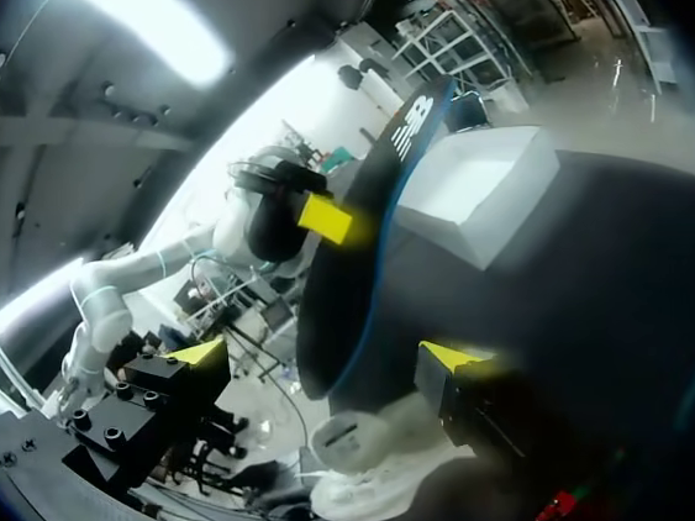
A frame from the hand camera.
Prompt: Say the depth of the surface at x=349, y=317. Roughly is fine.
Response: 6 in

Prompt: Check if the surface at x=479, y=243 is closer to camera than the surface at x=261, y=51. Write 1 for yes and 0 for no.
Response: 1

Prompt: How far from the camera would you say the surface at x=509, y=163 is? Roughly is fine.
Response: 19 in

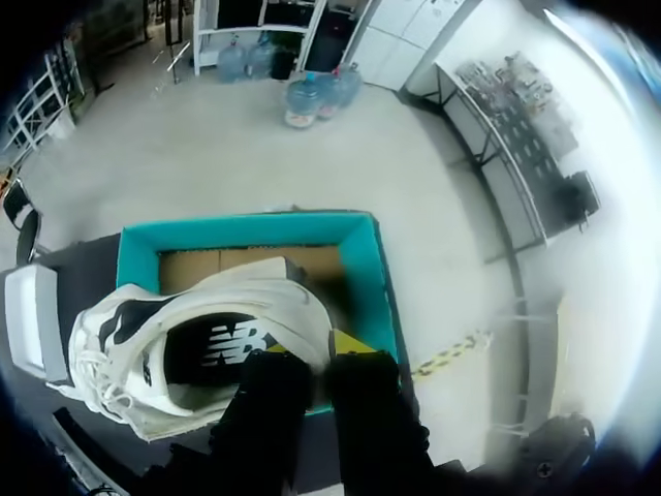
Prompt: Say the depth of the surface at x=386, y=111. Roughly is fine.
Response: 78 in

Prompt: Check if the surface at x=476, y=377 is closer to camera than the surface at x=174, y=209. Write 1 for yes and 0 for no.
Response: 0

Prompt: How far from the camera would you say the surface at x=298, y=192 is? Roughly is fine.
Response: 55 in

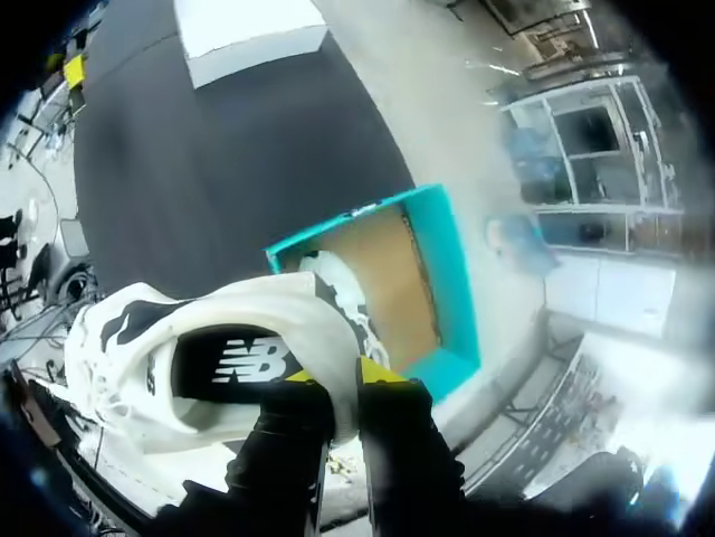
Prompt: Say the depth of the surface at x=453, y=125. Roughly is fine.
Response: 57 in

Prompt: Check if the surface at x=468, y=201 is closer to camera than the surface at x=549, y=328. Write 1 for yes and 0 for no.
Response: 1

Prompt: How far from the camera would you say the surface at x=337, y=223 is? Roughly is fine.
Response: 12 in

